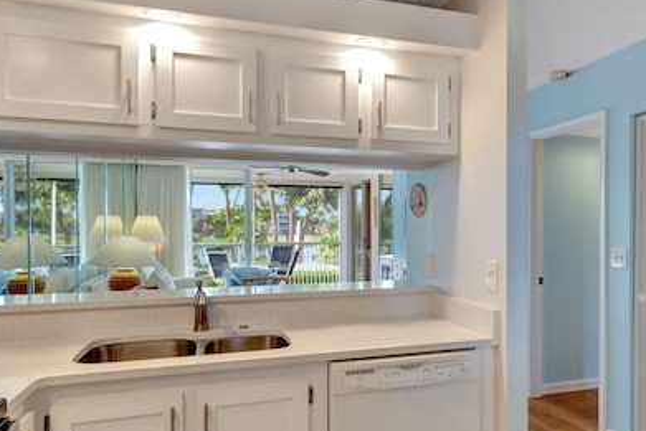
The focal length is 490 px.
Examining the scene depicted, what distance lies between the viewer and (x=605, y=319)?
2995 millimetres

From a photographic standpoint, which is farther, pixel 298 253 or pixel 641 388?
pixel 298 253

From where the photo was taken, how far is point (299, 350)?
1.85m

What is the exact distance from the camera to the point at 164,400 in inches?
67.7

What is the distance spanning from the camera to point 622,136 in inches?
114

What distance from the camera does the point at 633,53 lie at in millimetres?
2819

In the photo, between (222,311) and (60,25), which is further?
(222,311)

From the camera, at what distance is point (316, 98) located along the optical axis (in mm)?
2182

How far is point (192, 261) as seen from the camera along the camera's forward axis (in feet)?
23.1

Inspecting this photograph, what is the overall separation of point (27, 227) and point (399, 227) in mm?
3535

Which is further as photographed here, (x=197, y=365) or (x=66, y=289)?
(x=66, y=289)

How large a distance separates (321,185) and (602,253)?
5114 mm

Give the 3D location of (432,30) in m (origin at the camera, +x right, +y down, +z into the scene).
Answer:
(0.50, -0.83, 2.18)

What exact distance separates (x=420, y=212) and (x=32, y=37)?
192 centimetres

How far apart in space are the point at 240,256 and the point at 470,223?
5.36 metres

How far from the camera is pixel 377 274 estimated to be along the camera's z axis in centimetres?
623

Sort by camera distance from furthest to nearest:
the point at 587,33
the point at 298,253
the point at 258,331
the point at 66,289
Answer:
1. the point at 298,253
2. the point at 66,289
3. the point at 587,33
4. the point at 258,331

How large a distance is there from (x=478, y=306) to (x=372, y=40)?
4.13 ft

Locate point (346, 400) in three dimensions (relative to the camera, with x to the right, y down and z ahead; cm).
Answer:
(9, 70, 184)

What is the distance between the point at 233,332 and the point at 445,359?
928 millimetres

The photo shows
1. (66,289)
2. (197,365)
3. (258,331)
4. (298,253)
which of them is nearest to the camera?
(197,365)

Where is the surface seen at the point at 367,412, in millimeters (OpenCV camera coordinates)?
(177, 752, 1857)

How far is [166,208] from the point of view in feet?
22.5
